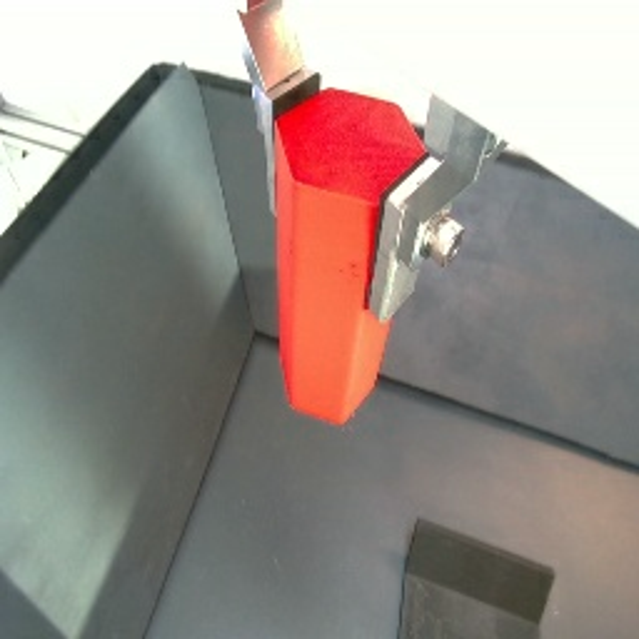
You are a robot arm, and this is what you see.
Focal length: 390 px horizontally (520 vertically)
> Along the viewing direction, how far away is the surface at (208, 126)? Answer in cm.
45.5 centimeters.
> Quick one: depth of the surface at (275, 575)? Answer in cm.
35.5 centimeters.
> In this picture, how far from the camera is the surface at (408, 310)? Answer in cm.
43.7 centimeters.
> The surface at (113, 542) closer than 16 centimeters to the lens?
No.
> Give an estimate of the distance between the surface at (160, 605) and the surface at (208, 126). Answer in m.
0.377 meters.
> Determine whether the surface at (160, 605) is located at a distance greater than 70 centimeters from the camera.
No.
